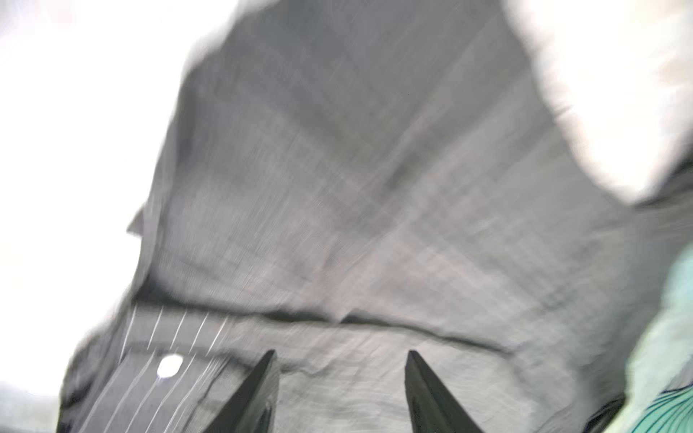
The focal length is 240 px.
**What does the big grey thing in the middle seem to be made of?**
It looks like soft woven fabric.

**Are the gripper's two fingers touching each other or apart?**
Apart, with a gap between them

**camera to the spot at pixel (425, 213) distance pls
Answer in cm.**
19.3

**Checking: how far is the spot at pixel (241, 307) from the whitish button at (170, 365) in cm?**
6.1

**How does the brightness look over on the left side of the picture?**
The left side is overexposed and washed out to nearly pure white.

